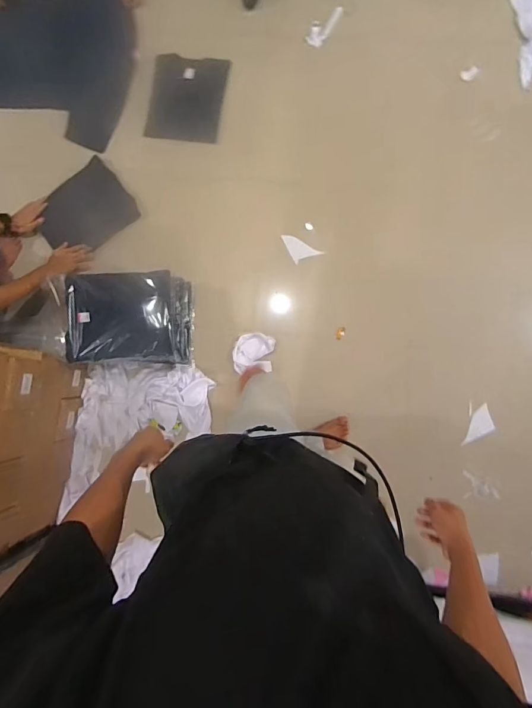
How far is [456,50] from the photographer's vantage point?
149.2cm

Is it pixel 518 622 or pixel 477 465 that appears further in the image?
pixel 477 465

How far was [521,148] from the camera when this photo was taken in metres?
1.511

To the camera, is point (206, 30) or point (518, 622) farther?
point (206, 30)

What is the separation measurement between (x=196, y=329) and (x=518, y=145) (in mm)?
1414

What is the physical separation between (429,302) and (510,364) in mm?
357

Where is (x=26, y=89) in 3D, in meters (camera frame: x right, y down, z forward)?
(-1.144, -1.265, 1.891)

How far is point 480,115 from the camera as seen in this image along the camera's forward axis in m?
1.520

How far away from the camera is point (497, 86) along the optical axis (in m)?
1.513

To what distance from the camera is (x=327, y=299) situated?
1.541 metres

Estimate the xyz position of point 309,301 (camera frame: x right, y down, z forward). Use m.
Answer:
(0.168, -0.205, 1.544)

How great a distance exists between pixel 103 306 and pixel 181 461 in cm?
98.2

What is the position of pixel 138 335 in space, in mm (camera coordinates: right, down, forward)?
(-438, -62, 1361)

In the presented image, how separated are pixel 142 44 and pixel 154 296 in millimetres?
1110

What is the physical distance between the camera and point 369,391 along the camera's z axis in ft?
5.096

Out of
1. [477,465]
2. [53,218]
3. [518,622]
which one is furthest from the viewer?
[53,218]

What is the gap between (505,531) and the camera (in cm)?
144.1

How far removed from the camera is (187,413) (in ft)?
4.912

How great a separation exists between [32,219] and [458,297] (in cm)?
173.7

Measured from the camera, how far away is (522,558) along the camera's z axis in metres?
1.421

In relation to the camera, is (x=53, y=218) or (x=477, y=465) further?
(x=53, y=218)

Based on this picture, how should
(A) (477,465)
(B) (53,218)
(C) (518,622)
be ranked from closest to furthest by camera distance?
(C) (518,622), (A) (477,465), (B) (53,218)

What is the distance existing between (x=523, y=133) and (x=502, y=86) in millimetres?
201
